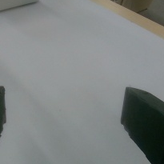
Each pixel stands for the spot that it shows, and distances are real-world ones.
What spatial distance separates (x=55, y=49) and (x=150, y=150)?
0.235m

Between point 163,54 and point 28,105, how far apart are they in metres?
0.257

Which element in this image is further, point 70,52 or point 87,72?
point 70,52

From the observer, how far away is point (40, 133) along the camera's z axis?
187mm

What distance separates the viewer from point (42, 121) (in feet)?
0.647

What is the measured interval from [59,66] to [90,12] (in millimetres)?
200

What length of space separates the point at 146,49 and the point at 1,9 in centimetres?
29.1

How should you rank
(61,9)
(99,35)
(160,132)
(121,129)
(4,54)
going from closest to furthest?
(160,132) < (121,129) < (4,54) < (99,35) < (61,9)

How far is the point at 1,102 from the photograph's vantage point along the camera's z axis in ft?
0.271

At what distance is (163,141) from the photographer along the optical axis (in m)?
0.077

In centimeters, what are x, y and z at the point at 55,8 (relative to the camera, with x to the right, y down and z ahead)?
(-6.0, -16.5, 38.8)

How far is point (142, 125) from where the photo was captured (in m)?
0.089

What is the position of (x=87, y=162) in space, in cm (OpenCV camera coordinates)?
(0.5, 8.2, 17.8)

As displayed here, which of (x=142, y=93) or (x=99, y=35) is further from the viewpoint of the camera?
(x=99, y=35)

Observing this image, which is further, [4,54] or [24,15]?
[24,15]

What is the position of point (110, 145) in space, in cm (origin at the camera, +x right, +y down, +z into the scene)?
(3.0, 6.9, 19.7)

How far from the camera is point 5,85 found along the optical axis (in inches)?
8.63

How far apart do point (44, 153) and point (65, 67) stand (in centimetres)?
13.4

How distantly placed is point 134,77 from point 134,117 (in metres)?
0.192

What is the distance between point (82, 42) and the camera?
1.042 ft

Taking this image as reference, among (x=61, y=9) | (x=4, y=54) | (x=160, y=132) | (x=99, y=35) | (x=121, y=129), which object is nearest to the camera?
(x=160, y=132)

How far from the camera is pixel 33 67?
25.2cm

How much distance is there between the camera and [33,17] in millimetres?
349
